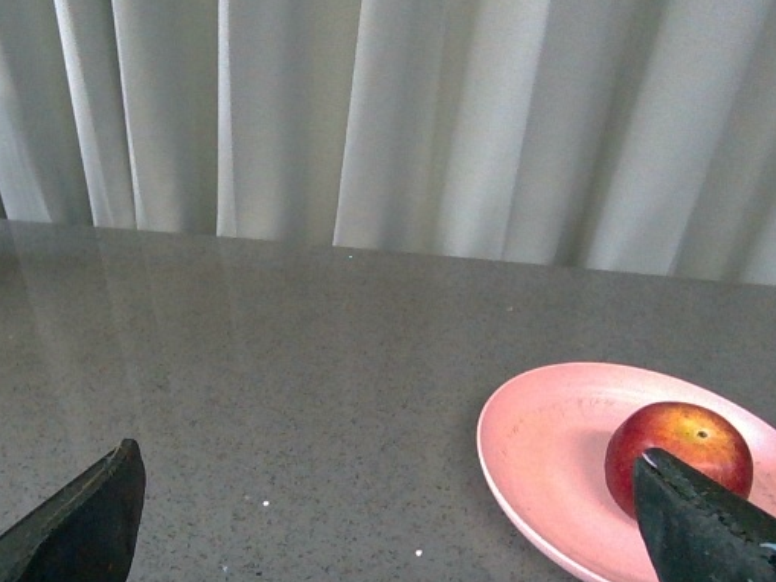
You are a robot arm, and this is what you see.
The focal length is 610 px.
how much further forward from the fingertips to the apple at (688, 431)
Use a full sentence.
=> Projected onto the approach axis, the distance from the fingertips to the apple at (688, 431) comes to 20.9 cm.
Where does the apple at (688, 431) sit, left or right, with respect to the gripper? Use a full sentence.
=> In this image, the apple at (688, 431) sits on the gripper's right.
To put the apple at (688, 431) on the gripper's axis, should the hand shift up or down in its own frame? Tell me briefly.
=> Go down.
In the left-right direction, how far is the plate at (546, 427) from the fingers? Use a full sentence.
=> The lateral move that lines the hand up with the plate at (546, 427) is 16.2 cm right.
